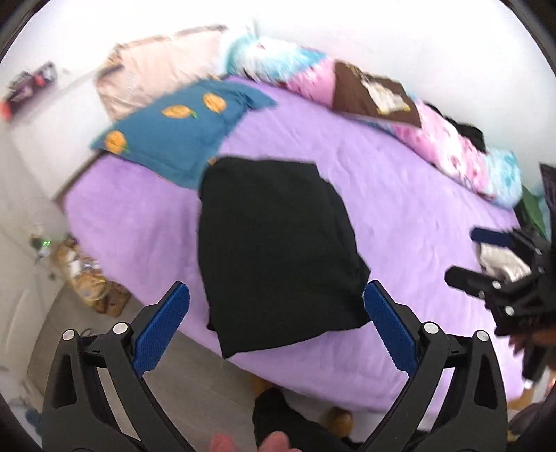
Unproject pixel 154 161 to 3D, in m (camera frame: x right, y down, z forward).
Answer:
(-0.343, -0.189, 0.518)

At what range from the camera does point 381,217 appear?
0.548 meters

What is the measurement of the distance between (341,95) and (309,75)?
170mm

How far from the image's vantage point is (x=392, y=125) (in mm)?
741

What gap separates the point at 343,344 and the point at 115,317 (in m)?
0.818

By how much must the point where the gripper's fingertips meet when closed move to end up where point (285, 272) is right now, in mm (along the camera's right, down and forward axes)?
(16, 34, 200)

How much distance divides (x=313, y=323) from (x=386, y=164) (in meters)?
0.624

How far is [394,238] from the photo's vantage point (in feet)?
1.696

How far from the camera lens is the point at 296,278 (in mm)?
327

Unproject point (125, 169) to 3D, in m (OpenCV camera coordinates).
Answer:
(-0.450, -0.176, 0.514)

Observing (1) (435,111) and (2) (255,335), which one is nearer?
(2) (255,335)

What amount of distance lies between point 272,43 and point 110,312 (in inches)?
55.32

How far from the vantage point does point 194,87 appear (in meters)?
0.657

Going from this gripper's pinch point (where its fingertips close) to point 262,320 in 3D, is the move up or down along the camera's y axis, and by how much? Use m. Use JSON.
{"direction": "down", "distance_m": 0.099}

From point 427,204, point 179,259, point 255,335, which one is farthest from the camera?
point 427,204

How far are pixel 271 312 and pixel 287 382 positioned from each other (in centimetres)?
20.3

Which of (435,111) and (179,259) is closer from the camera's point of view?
(179,259)

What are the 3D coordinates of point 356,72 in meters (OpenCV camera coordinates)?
(0.376, -0.719, 0.751)

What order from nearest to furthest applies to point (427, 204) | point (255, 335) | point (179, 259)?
point (255, 335) → point (179, 259) → point (427, 204)

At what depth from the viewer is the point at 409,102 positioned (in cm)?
72.4

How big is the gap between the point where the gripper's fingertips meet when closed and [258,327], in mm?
195

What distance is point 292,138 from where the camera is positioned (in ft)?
2.207

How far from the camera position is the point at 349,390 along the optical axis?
0.344m

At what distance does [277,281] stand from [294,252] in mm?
55

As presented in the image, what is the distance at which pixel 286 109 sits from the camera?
2.521ft

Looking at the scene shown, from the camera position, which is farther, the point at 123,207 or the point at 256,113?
the point at 256,113

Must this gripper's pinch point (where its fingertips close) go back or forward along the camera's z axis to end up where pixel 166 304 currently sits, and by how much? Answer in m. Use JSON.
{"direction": "back", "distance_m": 0.044}
